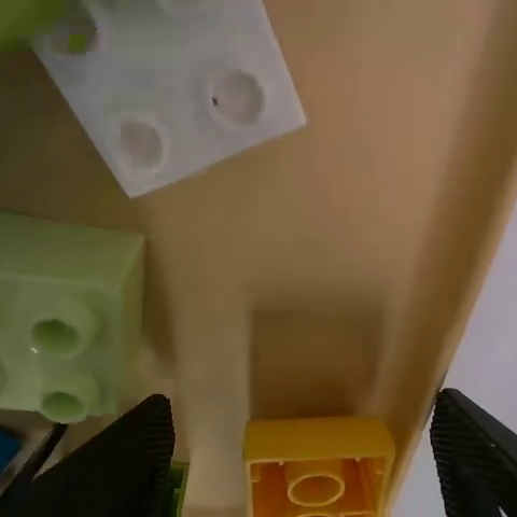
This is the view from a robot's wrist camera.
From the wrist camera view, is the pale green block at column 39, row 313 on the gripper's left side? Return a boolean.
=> true
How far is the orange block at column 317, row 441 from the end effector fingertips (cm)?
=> 0.8 cm
